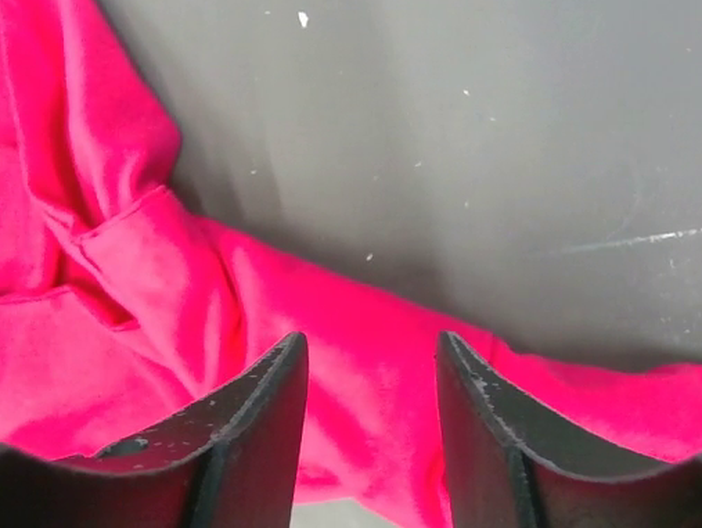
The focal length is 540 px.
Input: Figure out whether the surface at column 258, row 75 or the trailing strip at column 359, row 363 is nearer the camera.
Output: The trailing strip at column 359, row 363 is in front.
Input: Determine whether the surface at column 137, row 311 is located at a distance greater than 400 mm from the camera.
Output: no
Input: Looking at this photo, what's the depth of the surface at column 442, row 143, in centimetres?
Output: 23 cm.
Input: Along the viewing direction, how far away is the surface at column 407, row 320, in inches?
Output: 8 in, roughly.
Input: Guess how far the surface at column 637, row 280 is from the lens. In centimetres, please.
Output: Looks like 21 cm.
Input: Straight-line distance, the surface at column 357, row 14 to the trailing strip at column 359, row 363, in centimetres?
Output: It's about 15 cm.
